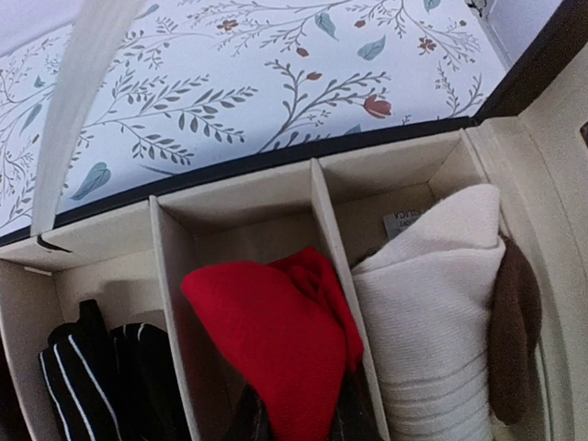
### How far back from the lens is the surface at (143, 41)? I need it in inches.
7.9 inches.

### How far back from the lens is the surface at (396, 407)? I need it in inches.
3.3 inches.

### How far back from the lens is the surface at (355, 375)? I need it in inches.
3.2 inches.

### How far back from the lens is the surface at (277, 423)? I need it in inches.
2.5 inches.

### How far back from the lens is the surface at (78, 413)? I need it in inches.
3.5 inches.

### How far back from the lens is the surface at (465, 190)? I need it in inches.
3.6 inches.

